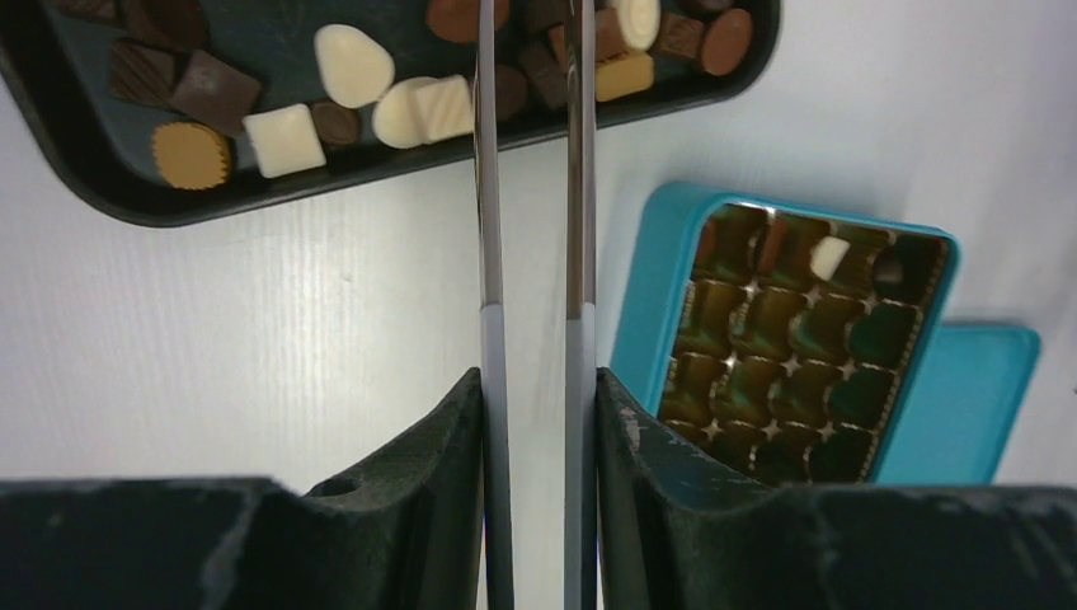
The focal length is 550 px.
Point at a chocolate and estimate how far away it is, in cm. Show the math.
Pixel: (215, 95)
Edge pixels: (202, 121), (230, 66)
Apparent size = √((230 - 202)² + (121 - 66)²) = 62 px
Real size ≈ 2.6 cm
Depth = focal length · real size / apparent size = 550 · 2.6 / 62 = 23.1 cm
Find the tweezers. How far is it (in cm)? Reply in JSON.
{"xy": [581, 536], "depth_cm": 11.5}
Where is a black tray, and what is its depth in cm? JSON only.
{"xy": [92, 130], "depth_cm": 23.3}
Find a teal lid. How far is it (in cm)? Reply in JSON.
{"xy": [955, 420], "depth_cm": 44.7}
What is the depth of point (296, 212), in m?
0.270
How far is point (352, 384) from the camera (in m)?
0.304
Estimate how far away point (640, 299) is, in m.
0.311
